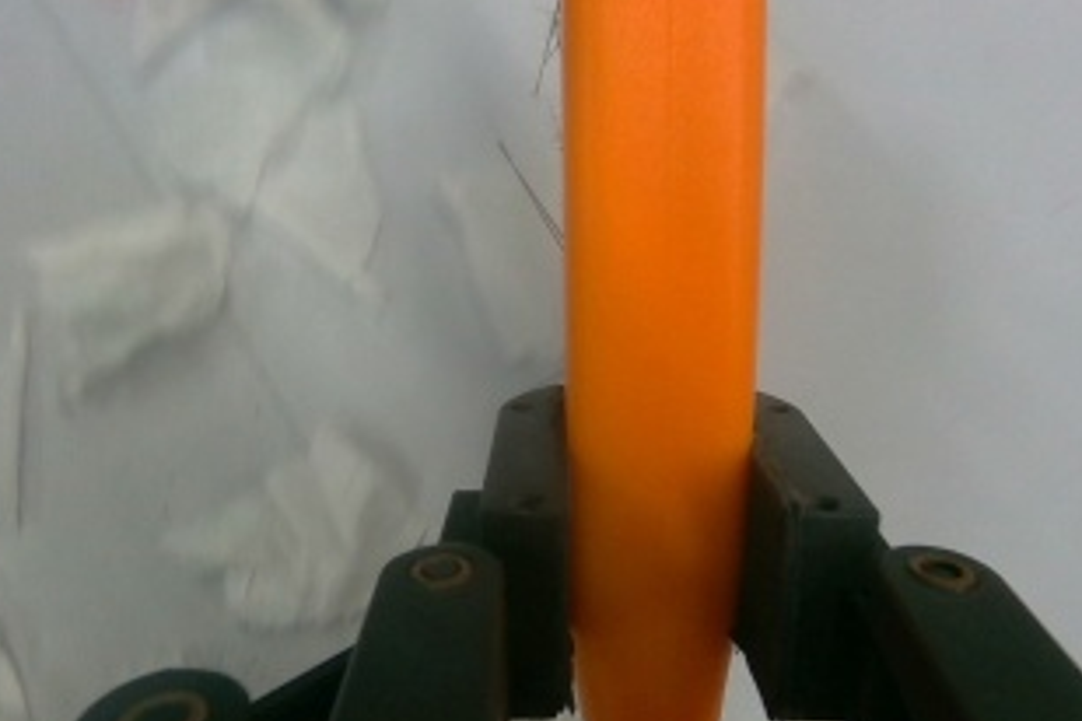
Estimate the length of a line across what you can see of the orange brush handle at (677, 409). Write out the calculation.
Real span ~ 2.1 cm
Endpoints: (569, 409), (751, 409)
Apparent span = 751 - 569 = 182 px
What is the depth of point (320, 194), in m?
0.195
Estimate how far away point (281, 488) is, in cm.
17.7
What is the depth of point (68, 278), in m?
0.189
